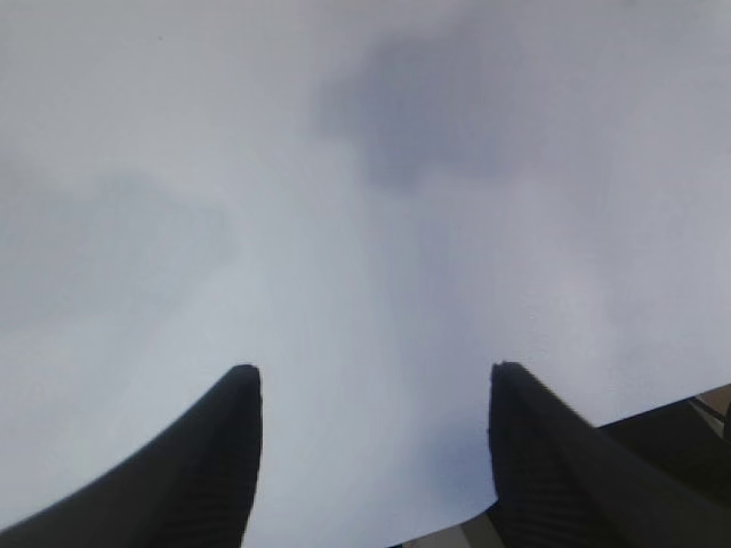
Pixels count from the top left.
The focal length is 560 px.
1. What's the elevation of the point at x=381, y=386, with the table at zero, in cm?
0.0
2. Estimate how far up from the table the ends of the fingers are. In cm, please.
14.1
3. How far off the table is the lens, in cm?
25.7
